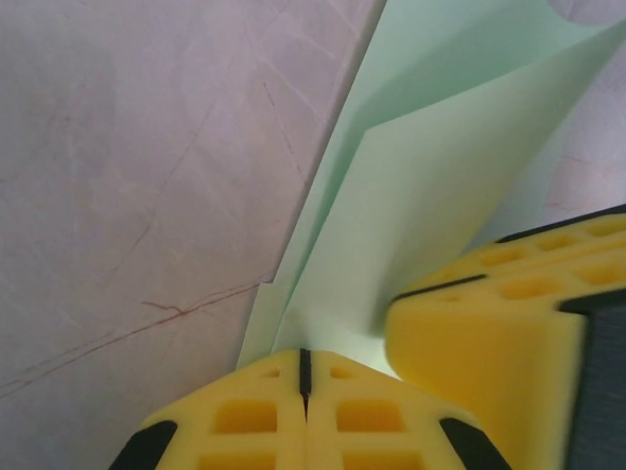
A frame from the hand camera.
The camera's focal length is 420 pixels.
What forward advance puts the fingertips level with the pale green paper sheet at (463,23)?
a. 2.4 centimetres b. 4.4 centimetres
b
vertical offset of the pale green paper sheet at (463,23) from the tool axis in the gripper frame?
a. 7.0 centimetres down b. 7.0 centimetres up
b
